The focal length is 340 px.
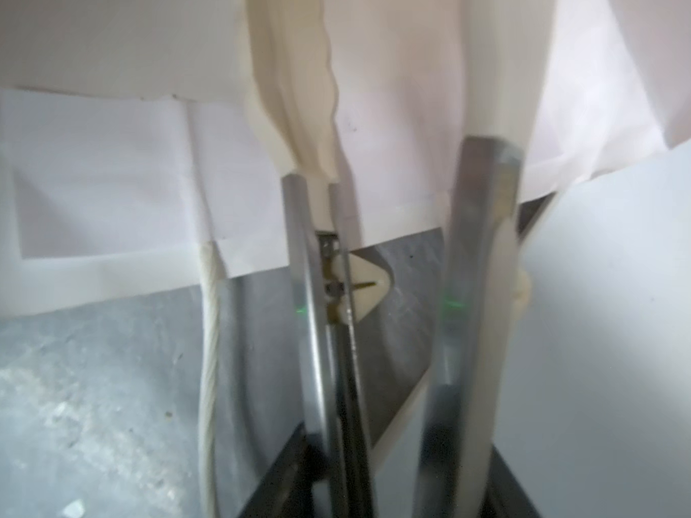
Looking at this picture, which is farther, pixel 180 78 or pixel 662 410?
pixel 662 410

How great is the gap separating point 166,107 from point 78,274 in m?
0.050

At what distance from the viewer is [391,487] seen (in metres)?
0.112

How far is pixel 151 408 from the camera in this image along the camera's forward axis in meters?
0.105

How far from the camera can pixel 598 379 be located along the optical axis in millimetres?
128

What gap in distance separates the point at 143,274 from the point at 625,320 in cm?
17.8

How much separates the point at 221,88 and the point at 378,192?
0.058 metres

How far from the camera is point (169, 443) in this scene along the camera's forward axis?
0.106m

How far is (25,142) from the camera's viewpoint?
10.1cm

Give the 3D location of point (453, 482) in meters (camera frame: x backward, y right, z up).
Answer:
(-0.069, 0.022, -0.042)

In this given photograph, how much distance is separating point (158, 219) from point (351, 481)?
8.5cm

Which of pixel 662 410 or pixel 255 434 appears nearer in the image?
pixel 255 434

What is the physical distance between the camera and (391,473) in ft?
0.369

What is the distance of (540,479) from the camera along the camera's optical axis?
0.122 metres

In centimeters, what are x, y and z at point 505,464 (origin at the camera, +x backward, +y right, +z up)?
(-7.0, 3.4, -4.0)

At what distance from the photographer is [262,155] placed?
112mm
